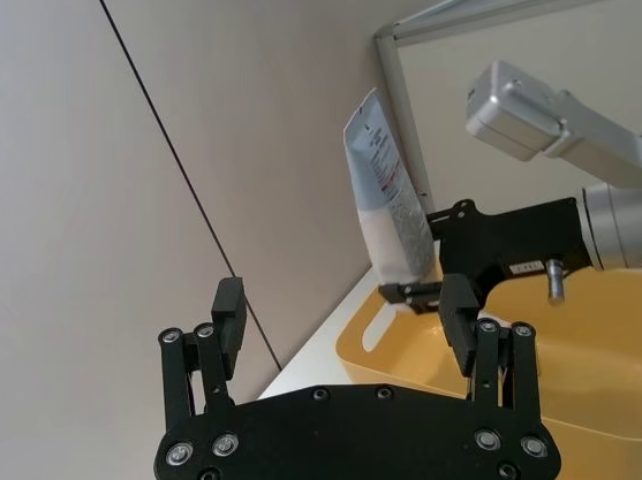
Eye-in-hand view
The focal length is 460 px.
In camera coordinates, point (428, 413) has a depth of 12 cm.
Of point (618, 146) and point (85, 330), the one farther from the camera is point (85, 330).
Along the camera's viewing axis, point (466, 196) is 80 cm out.
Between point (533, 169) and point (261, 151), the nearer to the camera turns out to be point (261, 151).
